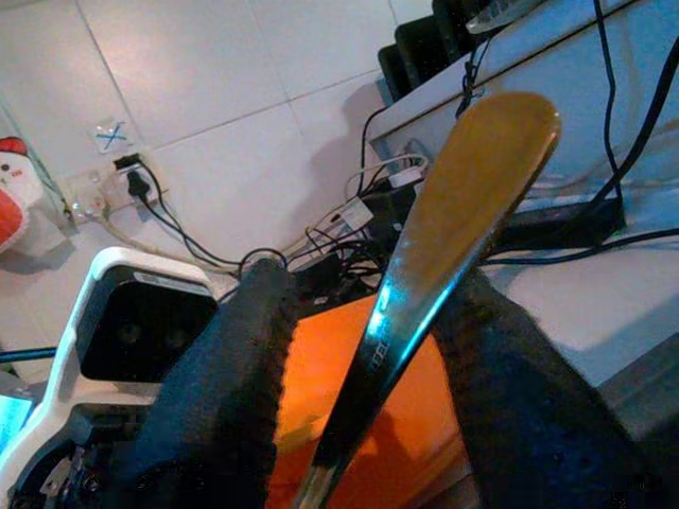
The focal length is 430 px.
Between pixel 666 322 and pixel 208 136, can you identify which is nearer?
pixel 666 322

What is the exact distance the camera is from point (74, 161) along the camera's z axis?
719mm

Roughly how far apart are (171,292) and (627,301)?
0.31 metres

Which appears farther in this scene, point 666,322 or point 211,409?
point 666,322

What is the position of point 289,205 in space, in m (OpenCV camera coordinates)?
(-0.099, -0.090, 0.838)

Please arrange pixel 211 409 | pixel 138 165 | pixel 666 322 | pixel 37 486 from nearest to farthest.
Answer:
pixel 211 409, pixel 37 486, pixel 666 322, pixel 138 165

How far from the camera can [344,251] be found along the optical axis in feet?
2.09

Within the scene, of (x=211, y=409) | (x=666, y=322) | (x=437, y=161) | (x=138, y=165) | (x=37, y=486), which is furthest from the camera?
(x=138, y=165)

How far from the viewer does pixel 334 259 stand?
591mm

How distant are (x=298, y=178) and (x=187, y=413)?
80.4cm

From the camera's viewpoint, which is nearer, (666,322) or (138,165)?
(666,322)

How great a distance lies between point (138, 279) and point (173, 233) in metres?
0.67

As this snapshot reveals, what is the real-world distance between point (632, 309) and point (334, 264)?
1.191ft

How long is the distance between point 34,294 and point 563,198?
2.694ft

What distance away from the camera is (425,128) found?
71.1 centimetres

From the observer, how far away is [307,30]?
85.2 centimetres

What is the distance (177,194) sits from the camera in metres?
0.78

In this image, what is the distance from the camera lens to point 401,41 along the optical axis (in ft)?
2.43

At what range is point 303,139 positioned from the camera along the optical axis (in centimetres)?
84.9

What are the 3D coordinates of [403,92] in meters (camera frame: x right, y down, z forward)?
(0.125, -0.307, 0.818)

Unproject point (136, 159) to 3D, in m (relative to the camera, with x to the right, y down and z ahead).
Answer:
(-0.360, -0.162, 0.747)

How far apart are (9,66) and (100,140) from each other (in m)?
0.17

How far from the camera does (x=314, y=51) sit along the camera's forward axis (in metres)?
0.86
